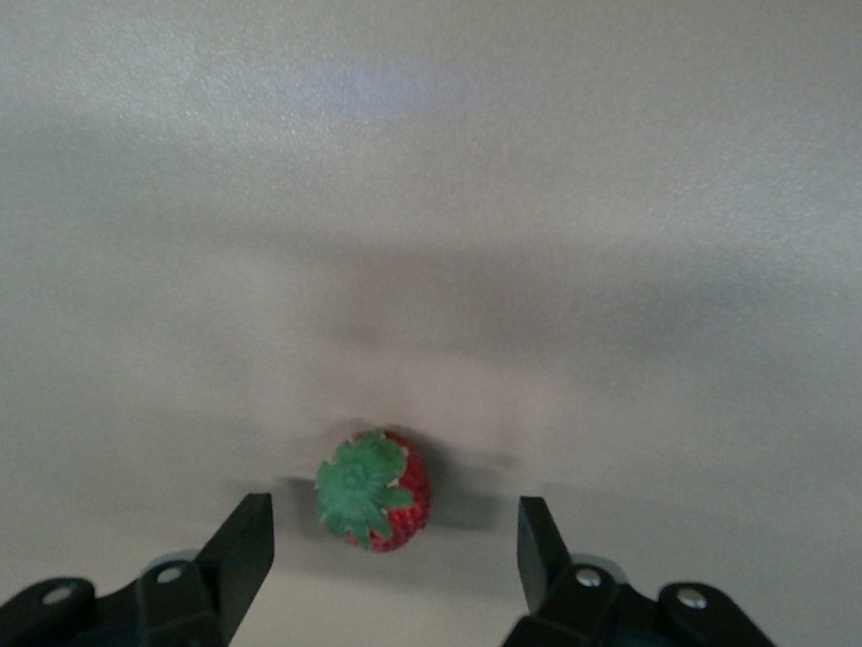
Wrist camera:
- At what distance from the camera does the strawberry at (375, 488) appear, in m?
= 0.140
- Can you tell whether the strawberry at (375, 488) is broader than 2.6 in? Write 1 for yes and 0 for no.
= 0
